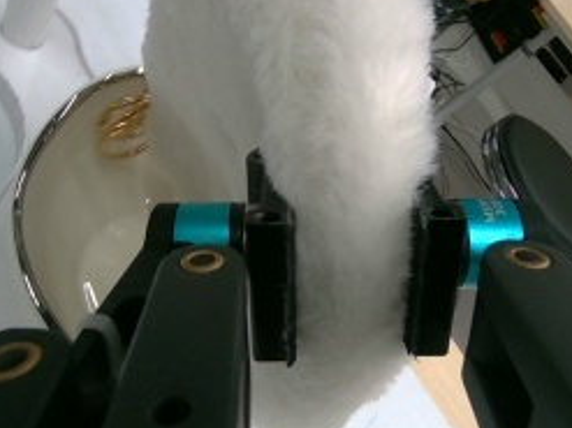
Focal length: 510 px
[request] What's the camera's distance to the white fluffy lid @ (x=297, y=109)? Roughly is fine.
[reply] 0.09 m
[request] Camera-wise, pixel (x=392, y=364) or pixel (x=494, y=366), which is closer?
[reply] Pixel (x=494, y=366)
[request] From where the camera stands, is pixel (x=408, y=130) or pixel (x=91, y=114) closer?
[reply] Pixel (x=408, y=130)
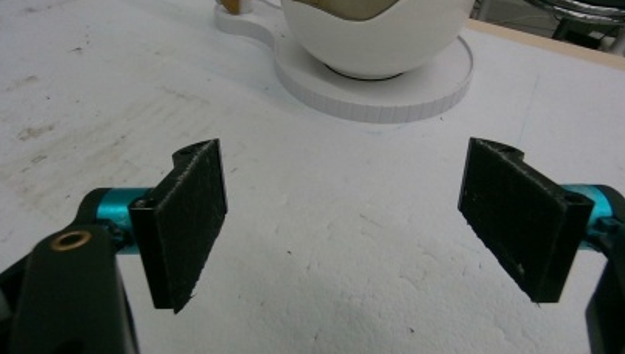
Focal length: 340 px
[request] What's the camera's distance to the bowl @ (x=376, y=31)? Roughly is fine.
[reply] 0.20 m
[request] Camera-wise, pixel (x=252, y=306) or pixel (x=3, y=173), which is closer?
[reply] Pixel (x=252, y=306)
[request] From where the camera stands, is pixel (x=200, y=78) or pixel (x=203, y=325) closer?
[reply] Pixel (x=203, y=325)
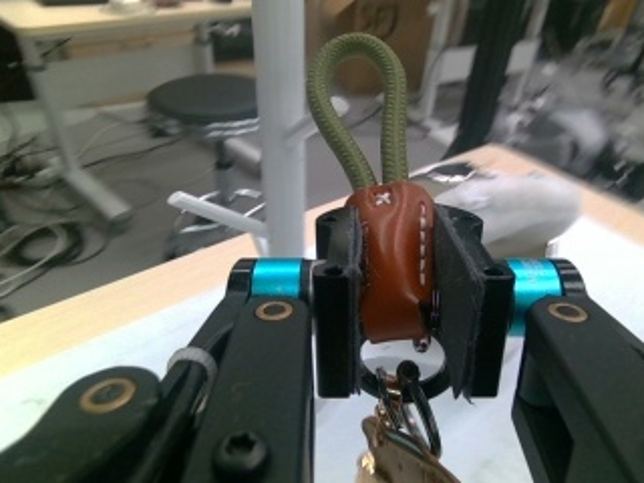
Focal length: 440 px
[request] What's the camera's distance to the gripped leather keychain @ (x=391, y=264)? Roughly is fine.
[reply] 0.10 m
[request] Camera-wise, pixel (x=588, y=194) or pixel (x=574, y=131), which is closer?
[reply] Pixel (x=588, y=194)
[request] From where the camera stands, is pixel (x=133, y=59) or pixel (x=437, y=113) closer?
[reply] Pixel (x=133, y=59)
